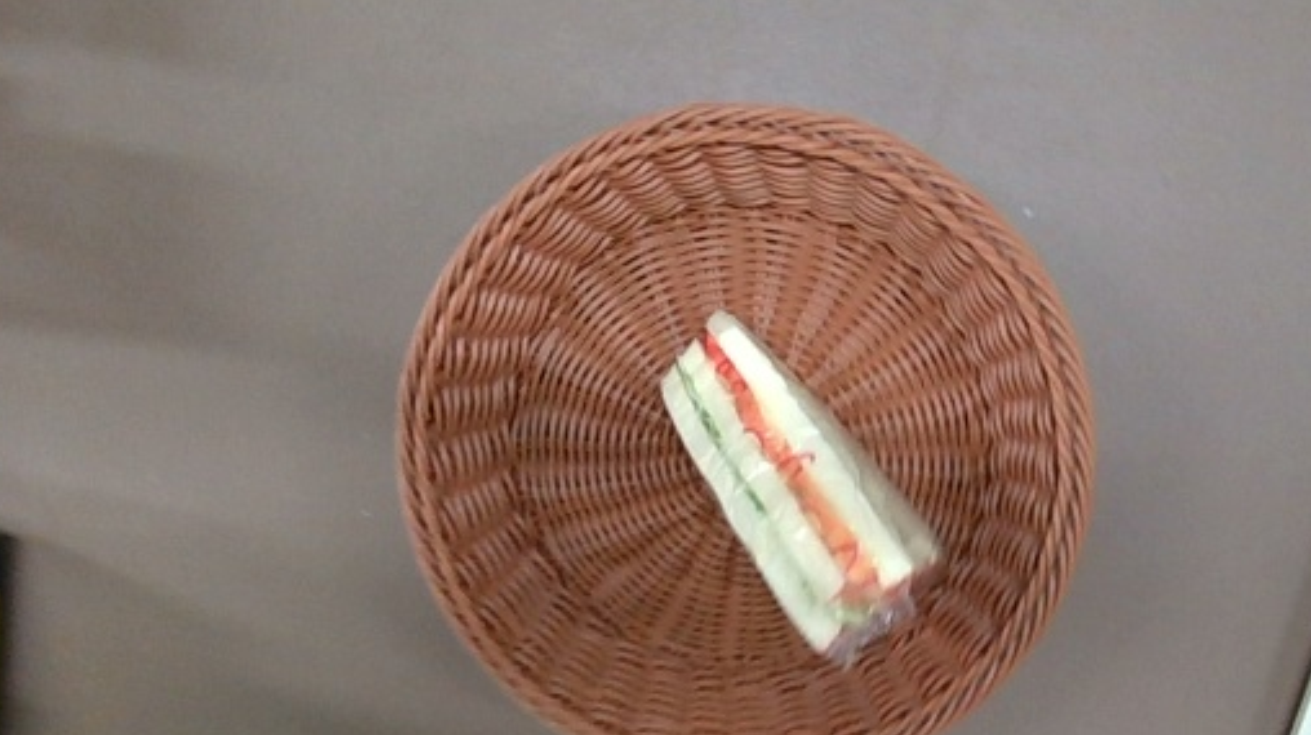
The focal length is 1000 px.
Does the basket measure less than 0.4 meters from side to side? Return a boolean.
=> true
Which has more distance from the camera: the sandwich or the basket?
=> the basket
